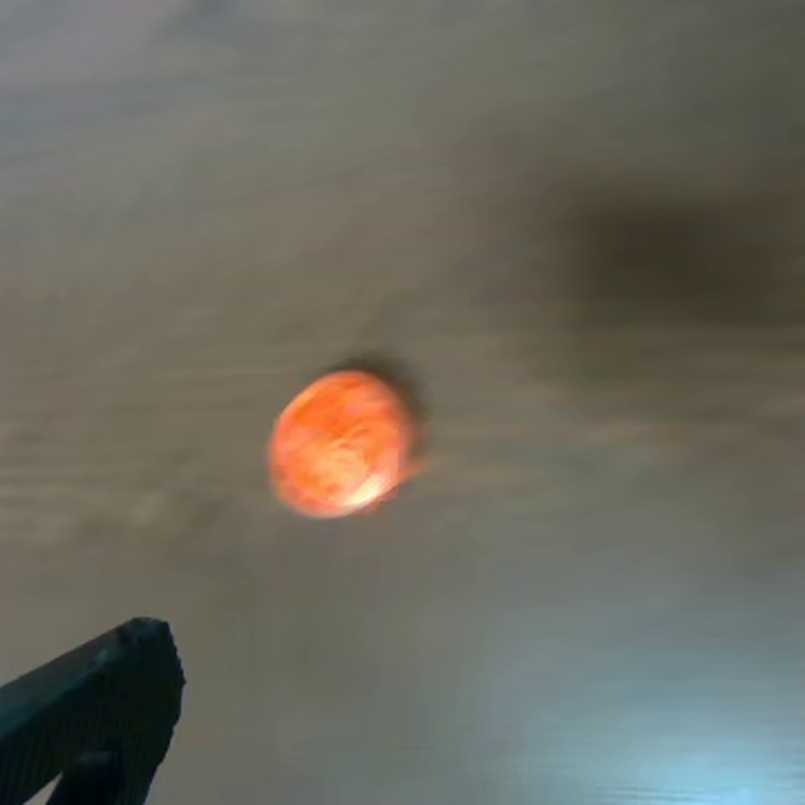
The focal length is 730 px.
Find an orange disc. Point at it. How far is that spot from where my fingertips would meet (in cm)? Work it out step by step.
Where the fingertips would meet: pixel (504, 661), depth ≈ 9.5 cm
Orange disc: pixel (338, 450), depth ≈ 27.8 cm
Ahead = object depth - fingertip depth = 27.8 - 9.5 = 18.3 cm
Right of the fingertips ≈ -6.5 cm
Down from the fingertips ≈ -1.6 cm
Distance = √(ahead² + right² + down²) = √(18.3² + (-6.5)² + (-1.6)²) = 19.5 cm
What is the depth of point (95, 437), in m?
0.337
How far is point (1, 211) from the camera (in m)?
0.374
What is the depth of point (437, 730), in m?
0.275
